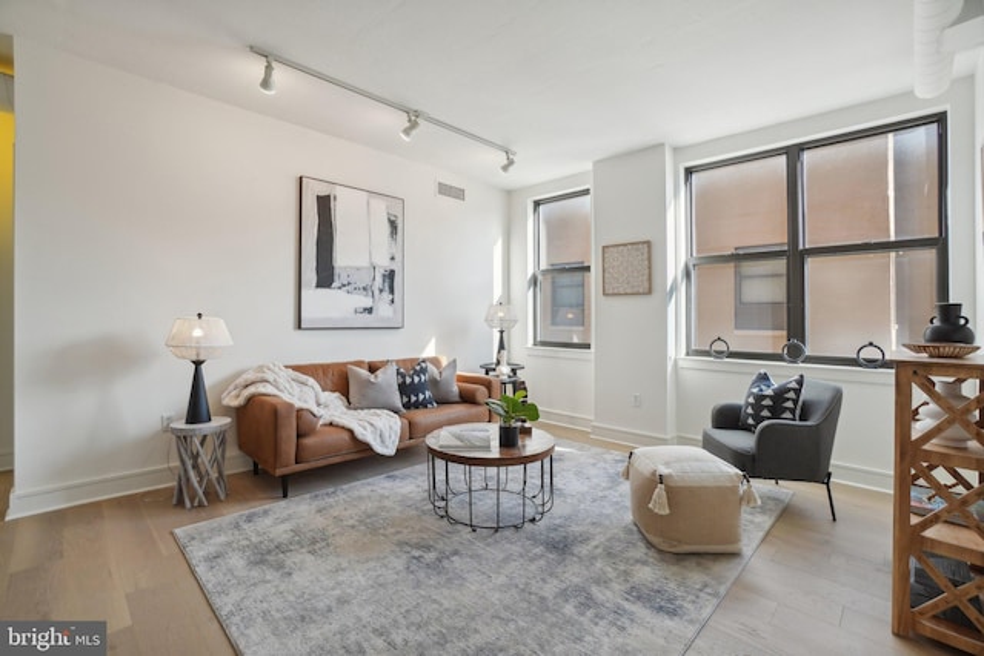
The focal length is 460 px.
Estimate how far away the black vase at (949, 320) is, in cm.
188.5
